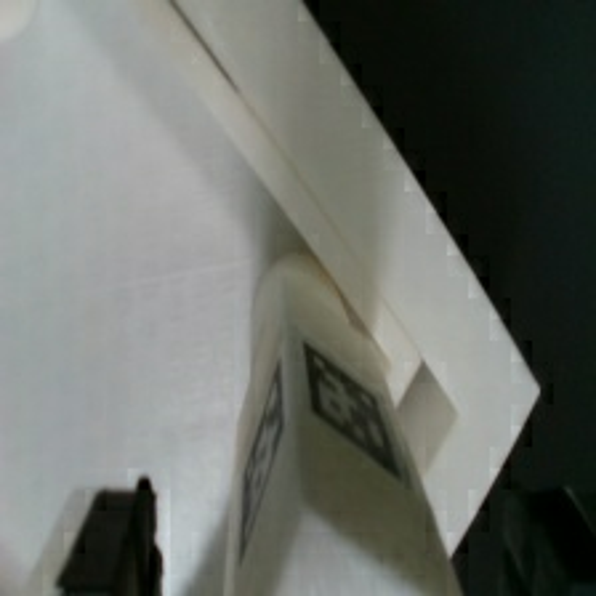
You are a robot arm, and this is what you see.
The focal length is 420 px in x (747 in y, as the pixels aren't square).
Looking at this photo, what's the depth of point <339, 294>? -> 5.1 in
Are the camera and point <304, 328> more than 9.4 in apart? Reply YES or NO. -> NO
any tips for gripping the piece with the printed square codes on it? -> Grip it on opposite sides and try to keep the fingers off the printed codes so they stay readable.
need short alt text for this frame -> Close-up of a white post with black-and-white square markers beside the raised edge of a white panel.
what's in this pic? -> A blurry wrist-camera view of a pale, round-ended part carrying square fiducial-style tags, resting by the corner of a white panel with a raised rim, with dark gripper fingertips at the bottom and a dark background at right.
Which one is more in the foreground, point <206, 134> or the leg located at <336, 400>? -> The leg located at <336, 400>
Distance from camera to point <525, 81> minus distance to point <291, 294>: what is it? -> 1.1 in
